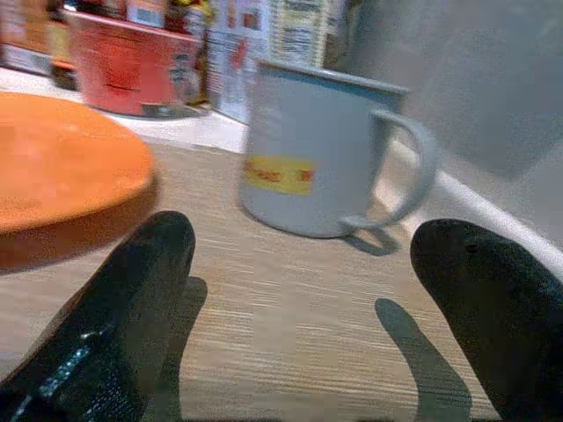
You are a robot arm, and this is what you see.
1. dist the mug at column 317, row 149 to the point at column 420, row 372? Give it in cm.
Approx. 9.5 cm
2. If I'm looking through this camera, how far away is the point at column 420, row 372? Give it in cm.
Approx. 10.7 cm
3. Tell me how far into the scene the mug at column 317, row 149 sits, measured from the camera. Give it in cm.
Approx. 15.9 cm
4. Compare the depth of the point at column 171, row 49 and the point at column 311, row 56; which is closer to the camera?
The point at column 171, row 49
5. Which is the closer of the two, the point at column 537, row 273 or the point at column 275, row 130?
The point at column 537, row 273
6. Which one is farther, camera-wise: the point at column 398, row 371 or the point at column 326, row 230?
The point at column 326, row 230
